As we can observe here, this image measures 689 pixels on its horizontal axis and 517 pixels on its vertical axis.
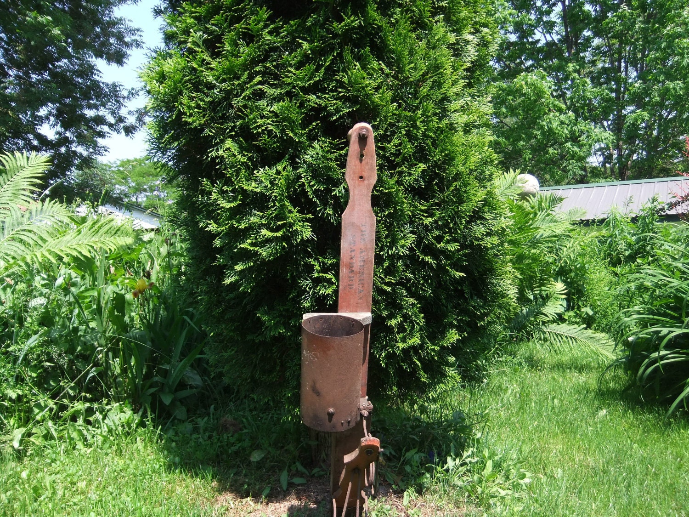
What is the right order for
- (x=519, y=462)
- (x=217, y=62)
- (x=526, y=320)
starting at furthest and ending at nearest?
(x=526, y=320) > (x=519, y=462) > (x=217, y=62)

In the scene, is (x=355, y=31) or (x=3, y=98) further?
(x=3, y=98)

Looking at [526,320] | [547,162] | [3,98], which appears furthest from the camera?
[547,162]

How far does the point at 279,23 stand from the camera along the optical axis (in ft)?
7.68

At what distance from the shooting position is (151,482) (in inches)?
103

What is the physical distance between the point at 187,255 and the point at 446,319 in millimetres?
1580

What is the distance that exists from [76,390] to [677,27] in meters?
21.0

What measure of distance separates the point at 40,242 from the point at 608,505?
369 cm

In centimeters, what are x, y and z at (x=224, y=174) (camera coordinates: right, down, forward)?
(-64, -44, 245)

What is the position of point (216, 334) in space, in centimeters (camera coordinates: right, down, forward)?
(-74, 44, 267)

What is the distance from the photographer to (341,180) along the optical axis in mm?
2289

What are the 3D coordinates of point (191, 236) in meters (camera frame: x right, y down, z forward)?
(-0.90, -0.13, 2.71)

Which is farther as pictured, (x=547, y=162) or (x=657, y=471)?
(x=547, y=162)

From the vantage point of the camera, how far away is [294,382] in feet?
7.91

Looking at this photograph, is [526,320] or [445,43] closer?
[445,43]

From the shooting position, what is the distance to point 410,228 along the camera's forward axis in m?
2.37

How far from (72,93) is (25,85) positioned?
145 cm

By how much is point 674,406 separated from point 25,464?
13.9 feet

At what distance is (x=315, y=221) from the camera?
2.39 metres

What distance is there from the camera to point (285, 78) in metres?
2.29

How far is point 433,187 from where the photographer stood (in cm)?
244

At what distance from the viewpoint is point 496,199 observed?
2.57 meters

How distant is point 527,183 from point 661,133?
1615 cm
